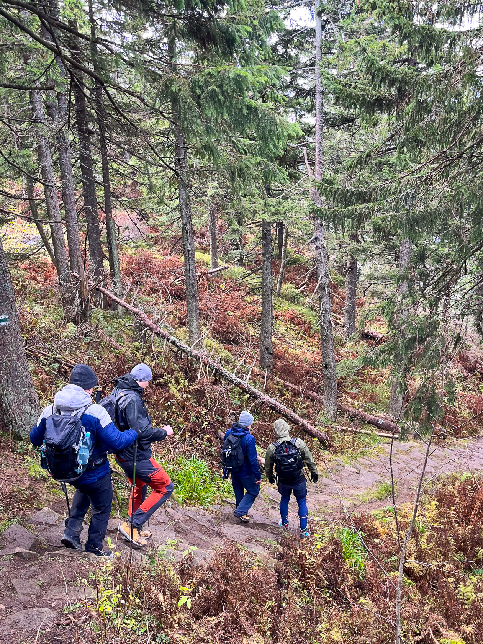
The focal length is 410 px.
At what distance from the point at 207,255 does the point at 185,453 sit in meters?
18.8

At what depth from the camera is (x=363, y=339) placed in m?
21.9

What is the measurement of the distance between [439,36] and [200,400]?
8.64 meters

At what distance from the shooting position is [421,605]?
4.19 m

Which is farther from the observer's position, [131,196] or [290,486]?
[131,196]

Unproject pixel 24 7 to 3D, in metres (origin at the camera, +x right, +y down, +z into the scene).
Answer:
(-2.51, -3.64, 5.01)

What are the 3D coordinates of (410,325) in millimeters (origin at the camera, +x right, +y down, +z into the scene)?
(2974, 71, 7208)

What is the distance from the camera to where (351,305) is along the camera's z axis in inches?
740

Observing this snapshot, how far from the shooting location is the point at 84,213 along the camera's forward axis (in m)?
18.0

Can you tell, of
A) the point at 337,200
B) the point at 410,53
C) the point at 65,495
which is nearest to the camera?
the point at 65,495

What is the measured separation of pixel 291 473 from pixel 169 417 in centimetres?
391

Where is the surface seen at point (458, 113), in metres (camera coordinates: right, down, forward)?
(3.30, -3.16, 6.31)

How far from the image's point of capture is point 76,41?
676 cm

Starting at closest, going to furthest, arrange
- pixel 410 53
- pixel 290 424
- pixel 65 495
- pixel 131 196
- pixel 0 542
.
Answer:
1. pixel 0 542
2. pixel 65 495
3. pixel 410 53
4. pixel 290 424
5. pixel 131 196

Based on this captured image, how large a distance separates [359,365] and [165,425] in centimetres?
664

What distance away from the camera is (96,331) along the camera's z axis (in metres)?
10.9

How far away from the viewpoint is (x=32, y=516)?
5278 millimetres

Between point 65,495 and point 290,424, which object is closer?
point 65,495

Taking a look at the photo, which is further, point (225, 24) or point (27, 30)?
point (225, 24)

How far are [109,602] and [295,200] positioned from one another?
13.8 metres

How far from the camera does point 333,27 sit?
505 inches

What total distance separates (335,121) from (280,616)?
14675 mm

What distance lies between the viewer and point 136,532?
5253mm
